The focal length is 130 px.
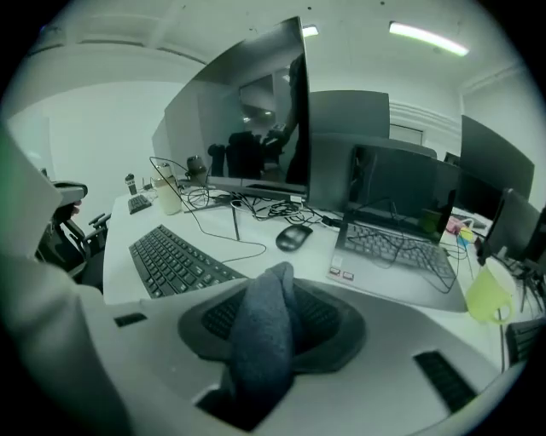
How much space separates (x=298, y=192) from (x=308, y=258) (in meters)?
0.14

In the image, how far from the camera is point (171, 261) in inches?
8.32

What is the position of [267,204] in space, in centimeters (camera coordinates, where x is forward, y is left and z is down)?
(48.7, 2.0, -4.2)

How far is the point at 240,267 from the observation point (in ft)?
0.78

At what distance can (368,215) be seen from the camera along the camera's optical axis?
1.081 feet

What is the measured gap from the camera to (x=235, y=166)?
11.90 inches

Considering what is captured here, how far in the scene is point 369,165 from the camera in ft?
0.92

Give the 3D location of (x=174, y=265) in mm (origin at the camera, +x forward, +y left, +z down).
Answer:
(203, 189, 95)

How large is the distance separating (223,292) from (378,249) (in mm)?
310

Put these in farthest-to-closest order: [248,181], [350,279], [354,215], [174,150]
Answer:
[174,150]
[354,215]
[248,181]
[350,279]

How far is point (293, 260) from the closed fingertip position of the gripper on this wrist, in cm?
15.4

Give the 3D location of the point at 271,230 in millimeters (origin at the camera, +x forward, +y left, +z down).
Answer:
(348, 3, 40)

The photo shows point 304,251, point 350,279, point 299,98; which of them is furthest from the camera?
point 304,251

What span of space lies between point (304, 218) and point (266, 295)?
318 millimetres

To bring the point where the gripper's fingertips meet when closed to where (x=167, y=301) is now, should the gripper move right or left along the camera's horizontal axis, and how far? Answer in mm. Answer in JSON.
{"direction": "left", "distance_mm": 48}

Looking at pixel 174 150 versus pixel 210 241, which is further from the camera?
pixel 174 150

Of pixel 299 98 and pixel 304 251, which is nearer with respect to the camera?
pixel 299 98

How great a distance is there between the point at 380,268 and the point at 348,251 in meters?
0.07

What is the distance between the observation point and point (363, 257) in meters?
0.22

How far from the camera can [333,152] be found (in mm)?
322

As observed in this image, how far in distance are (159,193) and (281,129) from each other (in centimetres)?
51.8

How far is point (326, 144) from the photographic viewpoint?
0.32 meters

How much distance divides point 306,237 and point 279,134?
0.22m

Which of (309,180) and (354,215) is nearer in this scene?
(309,180)

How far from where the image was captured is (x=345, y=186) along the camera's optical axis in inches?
13.41

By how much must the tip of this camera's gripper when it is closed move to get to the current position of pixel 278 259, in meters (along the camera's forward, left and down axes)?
(0.146, -0.019, 0.036)

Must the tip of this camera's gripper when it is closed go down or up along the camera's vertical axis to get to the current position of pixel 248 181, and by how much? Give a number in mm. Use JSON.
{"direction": "up", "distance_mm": 135}
